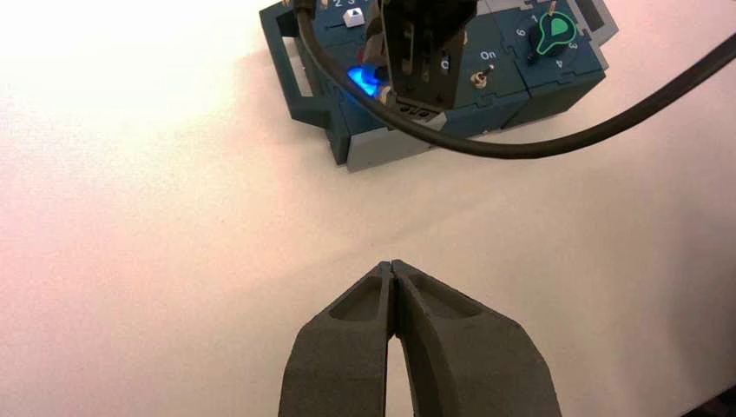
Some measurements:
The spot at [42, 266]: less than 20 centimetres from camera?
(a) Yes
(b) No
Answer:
b
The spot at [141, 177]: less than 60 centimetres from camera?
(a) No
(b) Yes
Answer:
b
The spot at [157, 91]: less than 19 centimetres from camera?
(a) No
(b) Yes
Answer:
a
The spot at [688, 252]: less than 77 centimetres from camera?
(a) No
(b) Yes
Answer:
b
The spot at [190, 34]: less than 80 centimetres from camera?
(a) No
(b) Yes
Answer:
b
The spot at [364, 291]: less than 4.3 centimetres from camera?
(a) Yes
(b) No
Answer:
b
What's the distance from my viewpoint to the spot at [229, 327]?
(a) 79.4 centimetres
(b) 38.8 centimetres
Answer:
b
